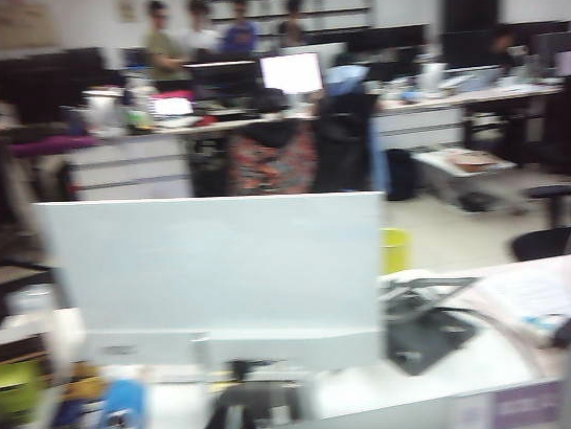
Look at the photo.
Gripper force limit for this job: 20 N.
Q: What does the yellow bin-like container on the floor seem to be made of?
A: It seems to be made of plastic.
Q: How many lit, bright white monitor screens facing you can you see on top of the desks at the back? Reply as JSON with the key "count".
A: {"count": 1}
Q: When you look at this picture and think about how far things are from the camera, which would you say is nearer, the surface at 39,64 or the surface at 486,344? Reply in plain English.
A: It looks like the surface at 486,344 is nearer.
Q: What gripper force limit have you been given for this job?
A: The gripper force limit is 20 N.
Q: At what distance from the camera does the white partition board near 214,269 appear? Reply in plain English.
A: About 2.6 feet from the camera.
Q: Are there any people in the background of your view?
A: Yes, there are people standing at the back of the room.
